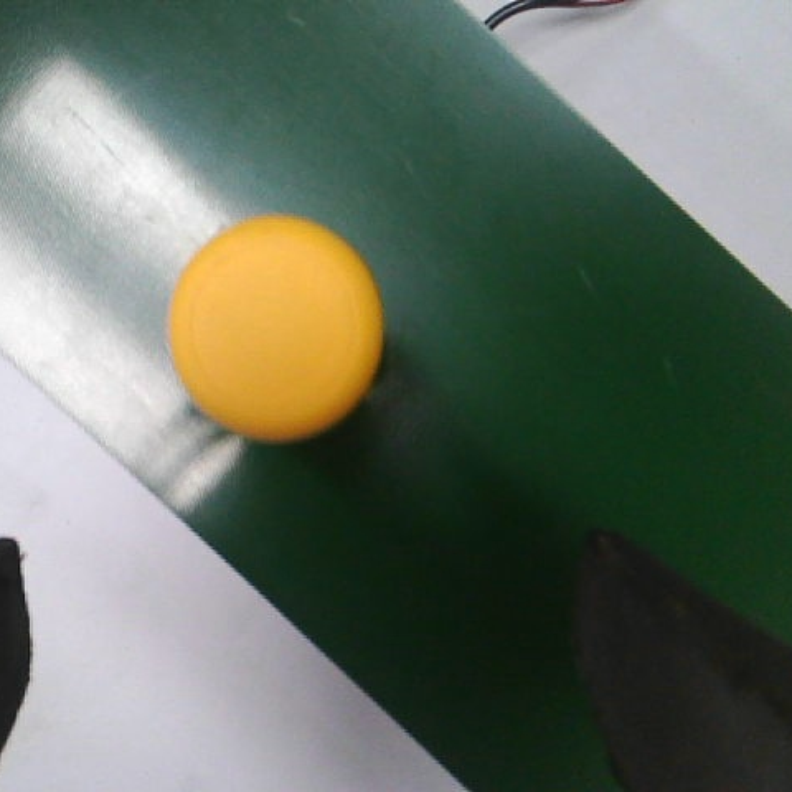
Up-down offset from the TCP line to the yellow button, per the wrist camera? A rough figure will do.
38 mm up.
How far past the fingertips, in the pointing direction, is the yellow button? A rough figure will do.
11 mm.
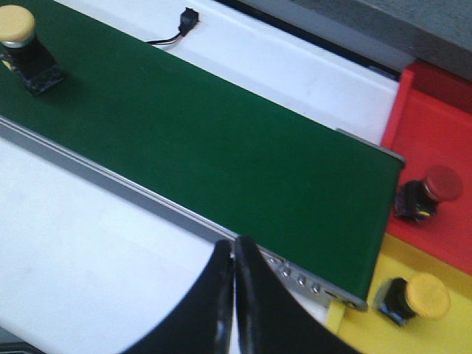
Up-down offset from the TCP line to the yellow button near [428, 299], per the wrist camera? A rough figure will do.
144 mm down.
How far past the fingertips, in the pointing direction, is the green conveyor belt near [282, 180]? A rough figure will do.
228 mm.
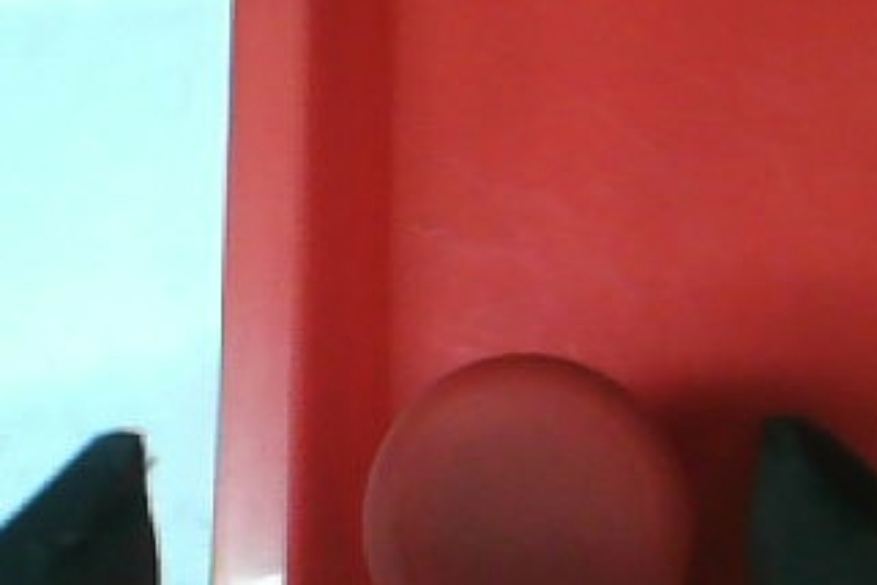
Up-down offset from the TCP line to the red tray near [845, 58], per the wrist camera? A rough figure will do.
3 mm up.
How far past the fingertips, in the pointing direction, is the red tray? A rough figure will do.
136 mm.
